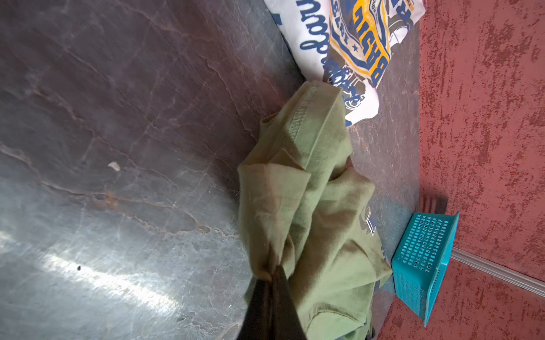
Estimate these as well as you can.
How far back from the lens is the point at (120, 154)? approximately 110 millimetres
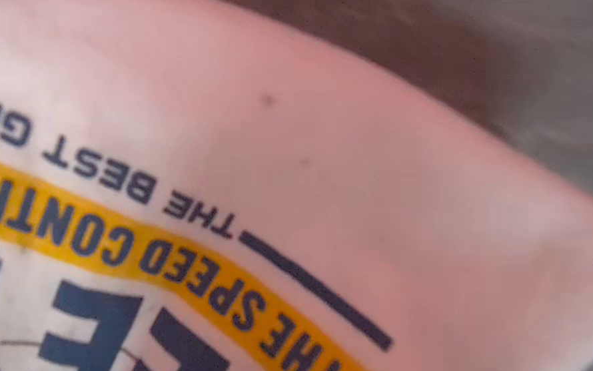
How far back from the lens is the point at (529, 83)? approximately 105 millimetres
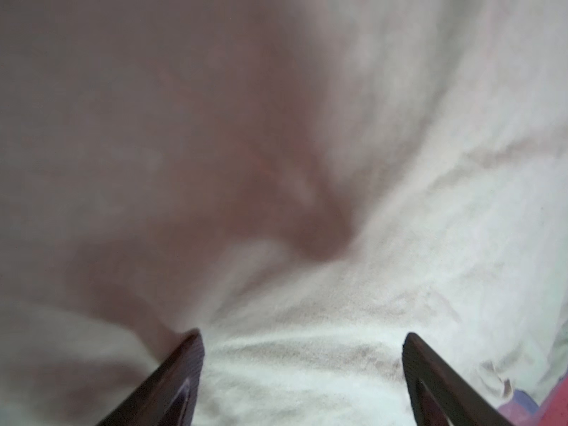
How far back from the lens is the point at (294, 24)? approximately 79 millimetres
